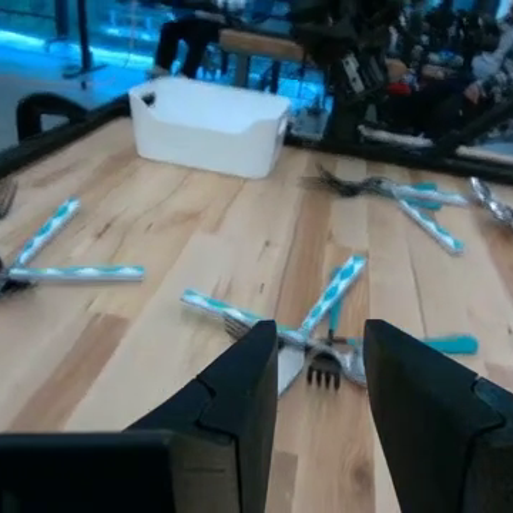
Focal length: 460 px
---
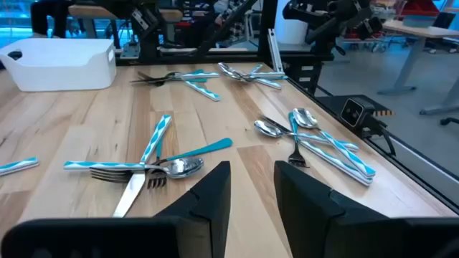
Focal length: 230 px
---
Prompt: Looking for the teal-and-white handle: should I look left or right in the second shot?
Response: left

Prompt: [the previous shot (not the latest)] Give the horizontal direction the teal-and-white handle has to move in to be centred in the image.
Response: left

